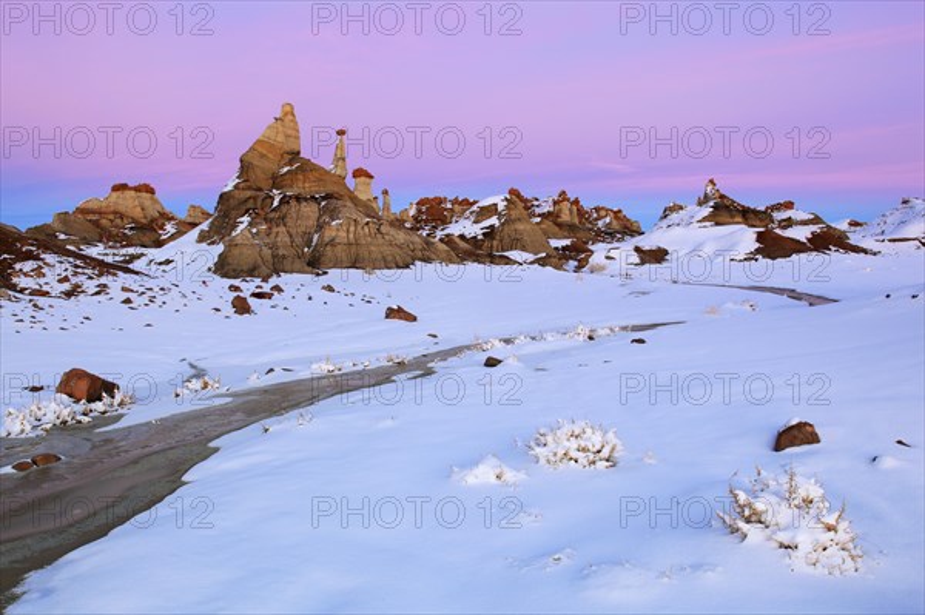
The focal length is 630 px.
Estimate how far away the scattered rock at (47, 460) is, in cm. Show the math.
Edge pixels: (30, 462), (60, 456)
Actual size ≈ 38.2 cm
Apparent size = √((60 − 30)² + (462 − 456)²) = 31 px
Distance from the camera = focal length × actual size ÷ apparent size = 630 × 38.2 ÷ 31 = 776.3 cm
